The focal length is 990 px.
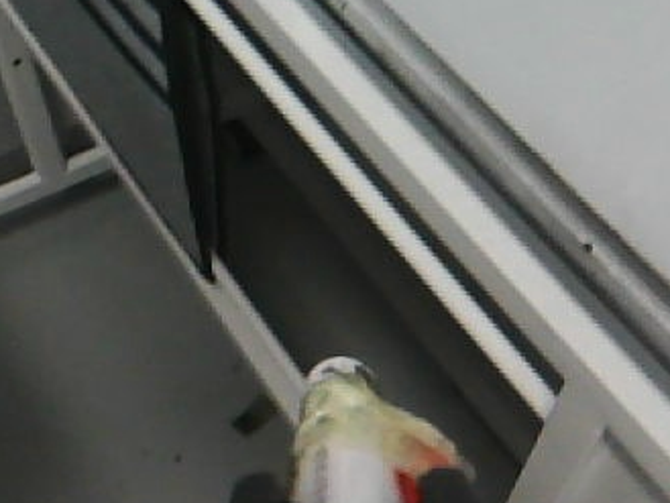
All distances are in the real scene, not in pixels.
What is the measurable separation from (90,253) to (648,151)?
44.37 inches

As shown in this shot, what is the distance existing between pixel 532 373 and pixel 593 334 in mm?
55

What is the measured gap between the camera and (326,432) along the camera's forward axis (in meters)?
0.14

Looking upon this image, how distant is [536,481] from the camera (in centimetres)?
38.8

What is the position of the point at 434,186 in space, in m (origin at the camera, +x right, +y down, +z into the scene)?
(0.036, -0.023, 0.355)

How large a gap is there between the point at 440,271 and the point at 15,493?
0.85 metres

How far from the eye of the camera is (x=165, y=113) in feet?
2.02

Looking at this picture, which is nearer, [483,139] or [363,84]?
[483,139]

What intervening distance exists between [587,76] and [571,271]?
7.6cm

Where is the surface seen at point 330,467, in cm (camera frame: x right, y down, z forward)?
(0.0, 2.7, 12.2)

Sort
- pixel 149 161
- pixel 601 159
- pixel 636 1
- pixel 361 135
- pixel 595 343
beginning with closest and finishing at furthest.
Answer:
1. pixel 636 1
2. pixel 601 159
3. pixel 595 343
4. pixel 361 135
5. pixel 149 161

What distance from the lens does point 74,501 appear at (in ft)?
3.63

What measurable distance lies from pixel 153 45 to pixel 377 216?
0.22m

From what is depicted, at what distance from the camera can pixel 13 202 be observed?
1.28 meters

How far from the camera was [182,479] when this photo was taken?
3.696 ft

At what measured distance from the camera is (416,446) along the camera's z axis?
5.48 inches

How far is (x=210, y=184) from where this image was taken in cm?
65.5

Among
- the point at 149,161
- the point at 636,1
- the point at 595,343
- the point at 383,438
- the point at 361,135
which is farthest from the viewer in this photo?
the point at 149,161

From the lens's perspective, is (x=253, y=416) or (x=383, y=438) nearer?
(x=383, y=438)

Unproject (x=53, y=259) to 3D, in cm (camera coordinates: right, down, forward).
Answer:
(-36.1, 1.1, 129.5)

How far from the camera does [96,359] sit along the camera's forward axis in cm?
121.4

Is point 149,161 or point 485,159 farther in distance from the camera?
point 149,161

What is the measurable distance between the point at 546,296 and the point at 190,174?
36.7cm
